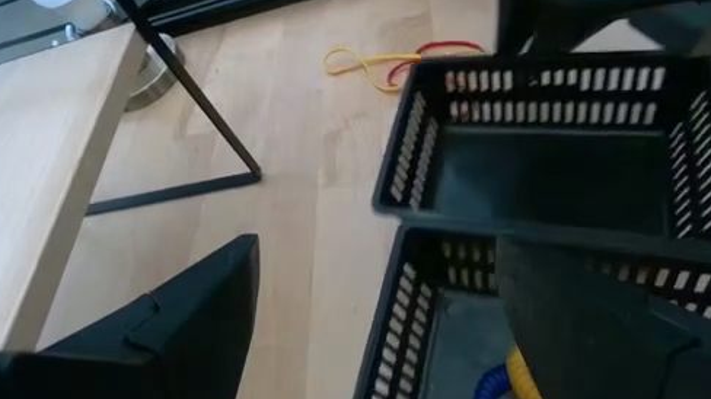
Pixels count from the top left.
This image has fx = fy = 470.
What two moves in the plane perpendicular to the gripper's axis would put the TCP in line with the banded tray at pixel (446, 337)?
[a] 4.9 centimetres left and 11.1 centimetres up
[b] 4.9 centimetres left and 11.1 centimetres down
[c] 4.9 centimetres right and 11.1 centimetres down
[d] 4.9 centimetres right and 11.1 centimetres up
[c]
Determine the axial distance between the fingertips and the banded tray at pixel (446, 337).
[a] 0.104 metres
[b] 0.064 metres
[a]
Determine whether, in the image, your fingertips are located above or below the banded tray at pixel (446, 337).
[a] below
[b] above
[b]
